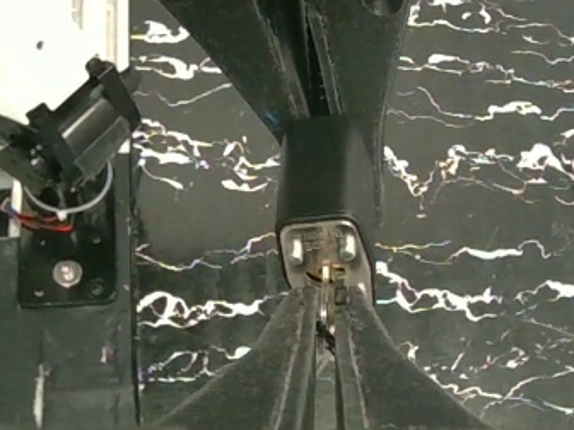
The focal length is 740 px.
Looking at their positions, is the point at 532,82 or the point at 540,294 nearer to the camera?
the point at 540,294

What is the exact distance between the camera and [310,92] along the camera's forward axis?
163 mm

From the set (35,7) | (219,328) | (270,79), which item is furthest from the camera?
(219,328)

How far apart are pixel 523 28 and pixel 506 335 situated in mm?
320

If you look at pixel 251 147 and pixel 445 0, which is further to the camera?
pixel 445 0

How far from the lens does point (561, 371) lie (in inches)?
22.53

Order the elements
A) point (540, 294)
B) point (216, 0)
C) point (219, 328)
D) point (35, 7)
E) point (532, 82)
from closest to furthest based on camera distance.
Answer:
1. point (216, 0)
2. point (35, 7)
3. point (219, 328)
4. point (540, 294)
5. point (532, 82)

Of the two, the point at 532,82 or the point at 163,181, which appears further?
the point at 532,82

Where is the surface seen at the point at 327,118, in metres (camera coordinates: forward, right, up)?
(0.160, 0.009, 0.021)

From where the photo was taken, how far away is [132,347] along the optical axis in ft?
1.783

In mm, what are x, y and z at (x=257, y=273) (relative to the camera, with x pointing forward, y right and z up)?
(577, -22, -45)

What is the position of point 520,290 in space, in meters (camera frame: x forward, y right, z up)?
(0.598, 0.192, -0.062)

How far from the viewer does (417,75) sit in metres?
0.678

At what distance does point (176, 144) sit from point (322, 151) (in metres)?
0.476

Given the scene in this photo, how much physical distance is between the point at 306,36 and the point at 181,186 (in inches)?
17.82

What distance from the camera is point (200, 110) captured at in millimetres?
634

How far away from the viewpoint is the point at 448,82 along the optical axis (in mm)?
678

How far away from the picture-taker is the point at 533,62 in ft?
2.304

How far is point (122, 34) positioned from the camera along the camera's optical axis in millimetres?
658

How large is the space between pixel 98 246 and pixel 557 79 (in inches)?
17.74

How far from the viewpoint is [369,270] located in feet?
0.487

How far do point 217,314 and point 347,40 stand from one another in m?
0.435

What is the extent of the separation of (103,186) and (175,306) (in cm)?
10.5
